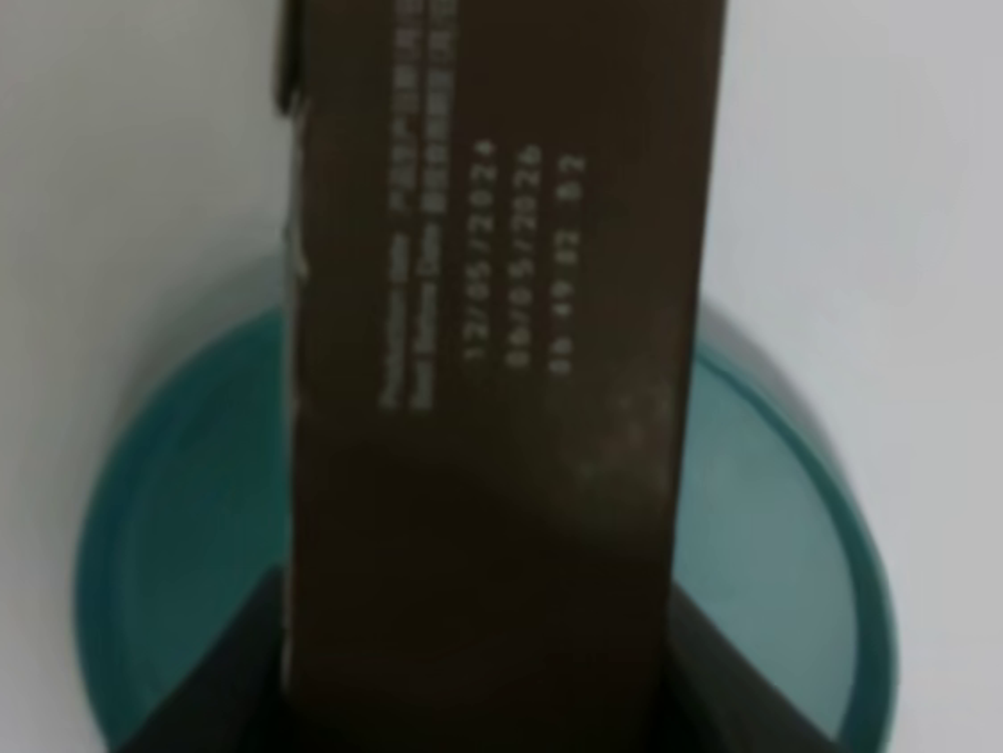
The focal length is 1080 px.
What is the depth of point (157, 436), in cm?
29.3
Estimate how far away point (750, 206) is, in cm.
26.4
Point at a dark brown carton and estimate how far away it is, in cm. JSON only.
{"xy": [500, 102], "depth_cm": 8.4}
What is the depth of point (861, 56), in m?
0.250
